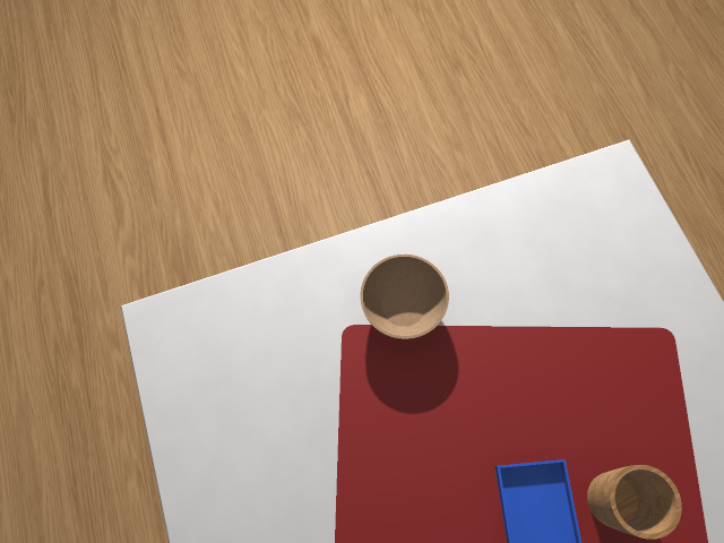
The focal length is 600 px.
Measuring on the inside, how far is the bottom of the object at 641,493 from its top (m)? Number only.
0.085

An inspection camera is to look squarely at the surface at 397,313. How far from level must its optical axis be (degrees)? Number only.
90

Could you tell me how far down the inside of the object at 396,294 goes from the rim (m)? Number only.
0.039

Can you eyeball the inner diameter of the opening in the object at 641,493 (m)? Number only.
0.059

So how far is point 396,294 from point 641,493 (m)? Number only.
0.355

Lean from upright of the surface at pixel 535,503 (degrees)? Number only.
90

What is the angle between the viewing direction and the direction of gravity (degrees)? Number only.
20

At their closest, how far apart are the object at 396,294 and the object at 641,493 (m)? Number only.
0.239

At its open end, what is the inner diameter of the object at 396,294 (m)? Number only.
0.100

